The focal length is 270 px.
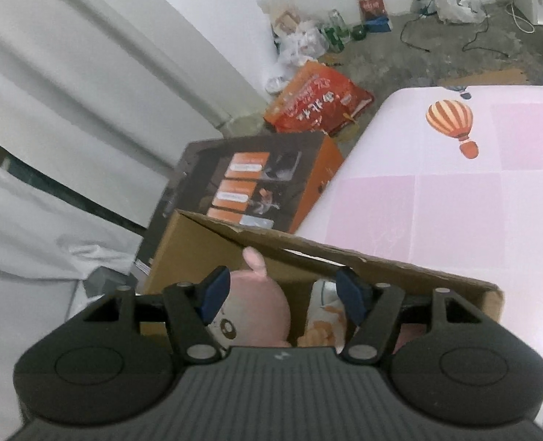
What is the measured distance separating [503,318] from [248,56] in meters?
1.49

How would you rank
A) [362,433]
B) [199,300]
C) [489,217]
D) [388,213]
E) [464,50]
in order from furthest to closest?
[464,50], [388,213], [489,217], [199,300], [362,433]

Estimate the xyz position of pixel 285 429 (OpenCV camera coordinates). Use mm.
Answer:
(2, 37, 38)

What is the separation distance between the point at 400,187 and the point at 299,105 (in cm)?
94.9

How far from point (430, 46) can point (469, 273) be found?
4.164ft

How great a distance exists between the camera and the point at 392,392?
0.04 m

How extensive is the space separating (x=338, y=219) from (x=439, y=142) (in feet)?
0.52

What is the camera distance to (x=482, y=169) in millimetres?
228

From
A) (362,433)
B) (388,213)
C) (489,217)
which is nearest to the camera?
(362,433)

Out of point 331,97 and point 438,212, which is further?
point 331,97

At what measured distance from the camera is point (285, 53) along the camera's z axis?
128.1 cm

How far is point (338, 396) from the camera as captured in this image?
4.5 cm

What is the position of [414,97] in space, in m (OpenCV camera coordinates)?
(0.203, -0.177, 0.324)

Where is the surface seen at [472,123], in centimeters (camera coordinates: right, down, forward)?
(24.6, -12.0, 25.4)

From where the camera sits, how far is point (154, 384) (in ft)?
0.15

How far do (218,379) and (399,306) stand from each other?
0.190 ft

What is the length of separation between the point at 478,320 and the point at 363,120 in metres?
1.06

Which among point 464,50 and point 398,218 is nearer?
point 398,218

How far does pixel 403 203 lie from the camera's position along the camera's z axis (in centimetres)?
27.3

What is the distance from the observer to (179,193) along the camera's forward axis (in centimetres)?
70.0

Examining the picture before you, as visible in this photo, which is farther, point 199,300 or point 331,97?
point 331,97

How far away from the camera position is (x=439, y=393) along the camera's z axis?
4.0 centimetres

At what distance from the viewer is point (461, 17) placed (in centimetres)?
79.0
